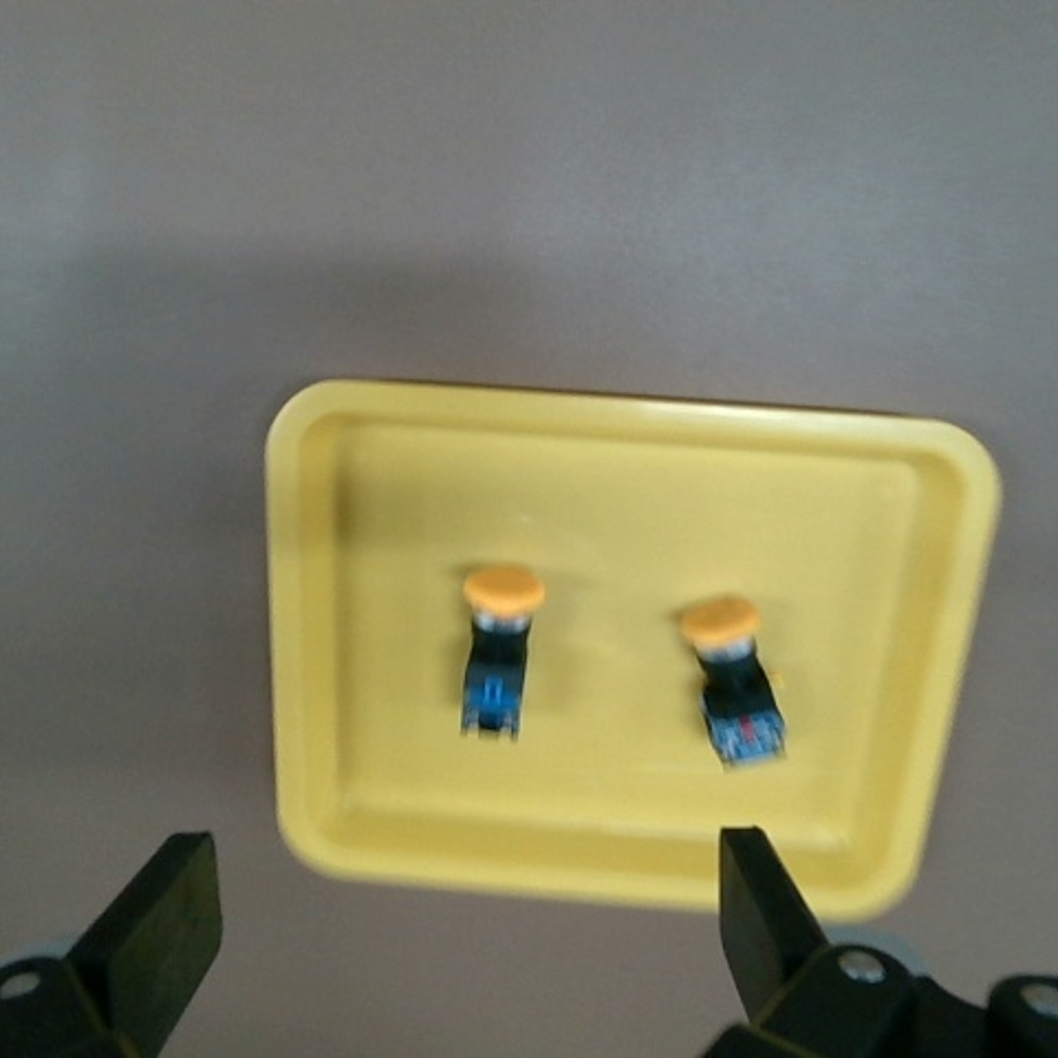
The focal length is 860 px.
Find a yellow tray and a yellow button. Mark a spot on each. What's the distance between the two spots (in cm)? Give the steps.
Yellow tray: pixel (851, 523), depth ~ 41.2 cm
Yellow button: pixel (508, 594), depth ~ 40.7 cm
Offset across the image ~ 17.0 cm
Depth offset = 41.2 - 40.7 = 0.5 cm
Total distance = sqrt(offset across the image**2 + depth offset**2) = sqrt(17.0**2 + 0.5**2) = 17.0 cm
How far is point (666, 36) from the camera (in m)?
0.358
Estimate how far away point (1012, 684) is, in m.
0.428
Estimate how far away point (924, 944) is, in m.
0.475
